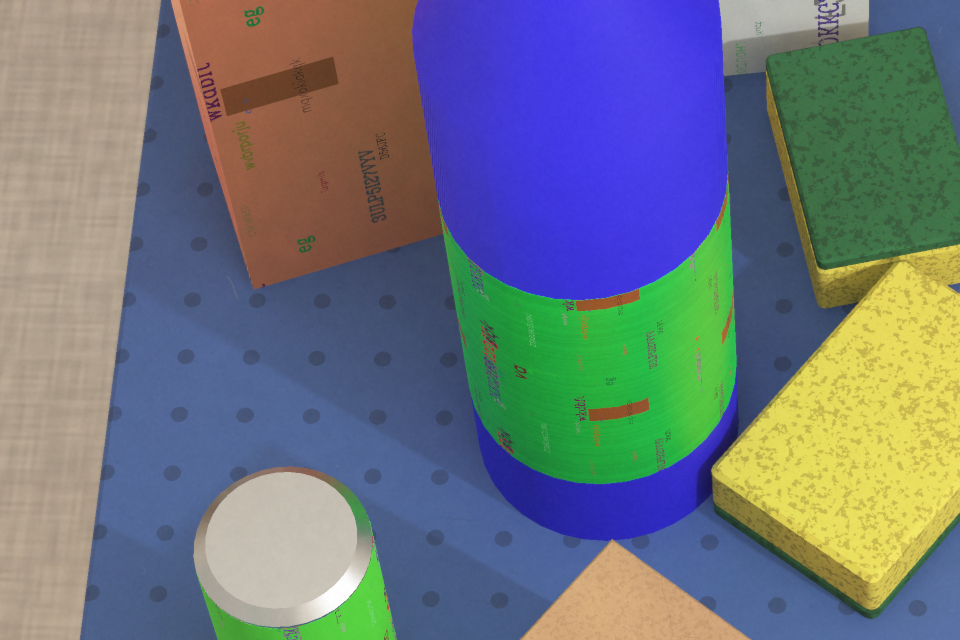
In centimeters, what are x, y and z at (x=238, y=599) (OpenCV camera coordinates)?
(-7.0, 8.1, 108.5)

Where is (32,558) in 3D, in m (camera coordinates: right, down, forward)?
(-0.265, 0.141, 2.212)

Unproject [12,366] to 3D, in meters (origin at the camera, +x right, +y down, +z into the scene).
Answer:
(-0.286, 0.028, 2.281)

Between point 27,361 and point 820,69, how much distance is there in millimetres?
1078

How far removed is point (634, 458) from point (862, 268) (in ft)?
0.39

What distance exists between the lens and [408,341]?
4.202 ft

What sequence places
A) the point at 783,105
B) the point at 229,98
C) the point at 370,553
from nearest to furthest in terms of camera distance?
the point at 370,553, the point at 229,98, the point at 783,105

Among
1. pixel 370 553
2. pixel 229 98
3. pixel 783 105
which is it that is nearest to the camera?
pixel 370 553

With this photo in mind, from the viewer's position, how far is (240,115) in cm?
120.7

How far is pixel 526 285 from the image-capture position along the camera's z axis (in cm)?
110.2

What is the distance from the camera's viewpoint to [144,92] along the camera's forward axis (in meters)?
2.38

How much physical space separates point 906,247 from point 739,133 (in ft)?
0.31

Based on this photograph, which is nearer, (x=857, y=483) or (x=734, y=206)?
(x=857, y=483)

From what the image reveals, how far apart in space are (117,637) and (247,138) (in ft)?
0.56

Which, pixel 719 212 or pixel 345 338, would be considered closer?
pixel 719 212

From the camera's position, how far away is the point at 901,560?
3.929 ft

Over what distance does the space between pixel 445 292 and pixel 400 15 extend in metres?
0.14

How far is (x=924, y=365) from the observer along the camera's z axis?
1.23 m

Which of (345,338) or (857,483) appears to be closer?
(857,483)

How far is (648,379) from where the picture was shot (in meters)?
1.15

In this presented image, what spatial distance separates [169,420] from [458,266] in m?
0.18

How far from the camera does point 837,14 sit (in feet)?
4.26

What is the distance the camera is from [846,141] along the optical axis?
1.27 m
